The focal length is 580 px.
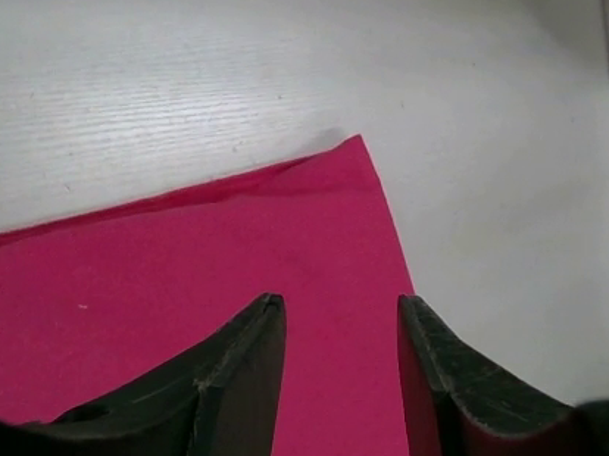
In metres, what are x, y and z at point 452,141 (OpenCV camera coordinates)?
(0.118, -0.069, 0.452)

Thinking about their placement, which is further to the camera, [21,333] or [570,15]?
[570,15]

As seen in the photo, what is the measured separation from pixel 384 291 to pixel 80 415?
33.2 centimetres

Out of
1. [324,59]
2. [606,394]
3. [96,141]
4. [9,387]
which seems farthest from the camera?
[606,394]

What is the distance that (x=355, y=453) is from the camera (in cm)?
37.8

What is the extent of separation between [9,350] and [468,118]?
35.8 cm

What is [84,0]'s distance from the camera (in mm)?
345

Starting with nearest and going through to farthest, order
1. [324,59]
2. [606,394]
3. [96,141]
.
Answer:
[96,141] < [324,59] < [606,394]

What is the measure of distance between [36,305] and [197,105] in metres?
0.15

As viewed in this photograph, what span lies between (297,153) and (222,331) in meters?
0.29

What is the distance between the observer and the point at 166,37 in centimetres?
36.4

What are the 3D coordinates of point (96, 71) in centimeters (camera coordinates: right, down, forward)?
(-11.8, -9.0, 34.4)

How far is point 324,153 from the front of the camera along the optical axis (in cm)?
39.1

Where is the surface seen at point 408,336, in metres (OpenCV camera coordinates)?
(0.021, 0.022, 0.113)

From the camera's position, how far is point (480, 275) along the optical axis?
0.45m

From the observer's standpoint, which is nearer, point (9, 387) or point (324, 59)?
point (9, 387)

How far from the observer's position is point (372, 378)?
0.39 m

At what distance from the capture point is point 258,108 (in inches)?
15.12

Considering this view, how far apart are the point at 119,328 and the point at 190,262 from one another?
0.173 ft

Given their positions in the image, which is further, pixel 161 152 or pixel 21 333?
pixel 161 152

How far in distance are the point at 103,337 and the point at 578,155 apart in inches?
17.10

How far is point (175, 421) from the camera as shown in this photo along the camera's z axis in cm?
7.0

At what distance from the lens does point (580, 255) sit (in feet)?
1.65
